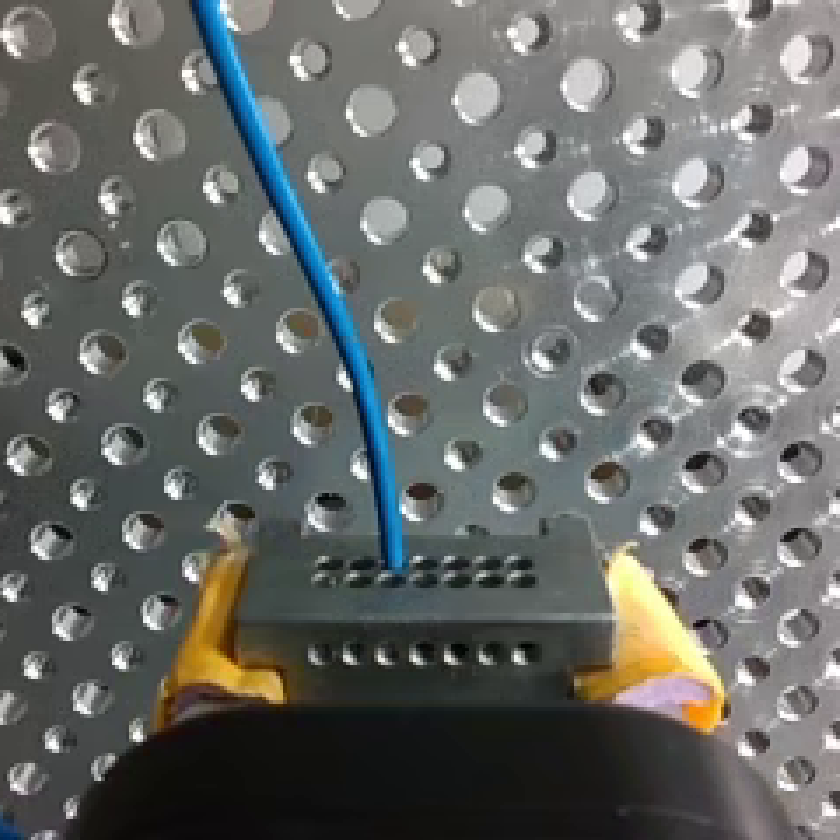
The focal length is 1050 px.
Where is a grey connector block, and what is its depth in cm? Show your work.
Pixel: (477, 628)
Edge pixels: (239, 614), (610, 609)
Span in pixels = √((610 − 239)² + (614 − 609)²) = 371 px
Physical span ≈ 4.1 cm
Depth = focal length × physical span ÷ span in pixels = 1050 × 4.1 ÷ 371 = 11.6 cm
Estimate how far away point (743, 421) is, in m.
0.22
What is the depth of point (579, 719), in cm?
8.3
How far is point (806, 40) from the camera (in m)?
0.19
